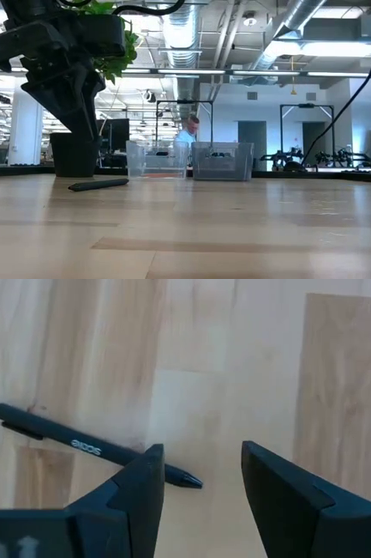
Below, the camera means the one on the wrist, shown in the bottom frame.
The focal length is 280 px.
Euclidean distance to the black pen at x=92, y=448 from fingertips (centimeters)	8.2
